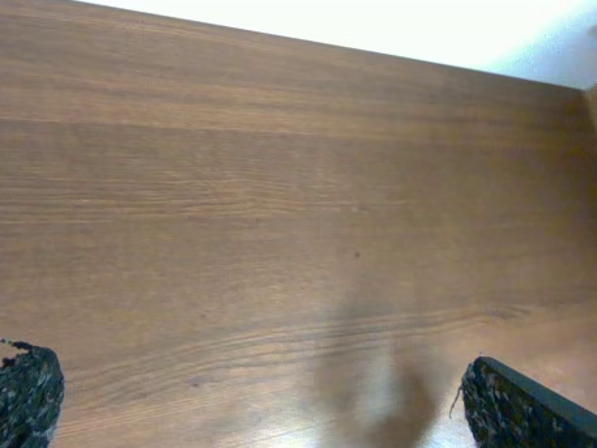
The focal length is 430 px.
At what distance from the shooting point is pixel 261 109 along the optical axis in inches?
20.78

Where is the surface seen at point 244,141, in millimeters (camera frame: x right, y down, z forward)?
(-65, -98, 504)

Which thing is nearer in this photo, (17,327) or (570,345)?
(17,327)

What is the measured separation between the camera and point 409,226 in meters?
0.594

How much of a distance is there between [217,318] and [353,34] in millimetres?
436

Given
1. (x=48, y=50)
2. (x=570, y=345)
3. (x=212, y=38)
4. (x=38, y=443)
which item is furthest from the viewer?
(x=570, y=345)

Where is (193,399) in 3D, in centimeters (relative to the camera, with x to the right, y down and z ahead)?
(-10.1, 16.9, 40.1)

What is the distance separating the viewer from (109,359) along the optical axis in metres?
0.375

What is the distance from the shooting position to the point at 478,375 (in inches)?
3.78

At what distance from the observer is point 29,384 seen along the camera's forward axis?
78 millimetres

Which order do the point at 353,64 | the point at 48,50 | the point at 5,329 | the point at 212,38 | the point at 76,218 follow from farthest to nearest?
the point at 353,64 → the point at 212,38 → the point at 48,50 → the point at 76,218 → the point at 5,329

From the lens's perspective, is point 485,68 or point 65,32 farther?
point 485,68

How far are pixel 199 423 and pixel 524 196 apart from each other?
63.1 centimetres

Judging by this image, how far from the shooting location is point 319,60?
595 mm

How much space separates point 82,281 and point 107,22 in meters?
0.290

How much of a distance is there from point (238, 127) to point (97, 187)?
0.178 m

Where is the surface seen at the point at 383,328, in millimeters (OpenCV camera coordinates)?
(103, 129, 528)

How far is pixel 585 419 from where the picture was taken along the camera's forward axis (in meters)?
0.070

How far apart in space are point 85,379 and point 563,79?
0.971 meters

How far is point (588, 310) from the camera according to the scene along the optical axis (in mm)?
736

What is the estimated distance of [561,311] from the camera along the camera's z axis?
0.701 meters

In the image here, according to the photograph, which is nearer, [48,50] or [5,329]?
[5,329]

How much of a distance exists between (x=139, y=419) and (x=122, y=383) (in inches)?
1.43
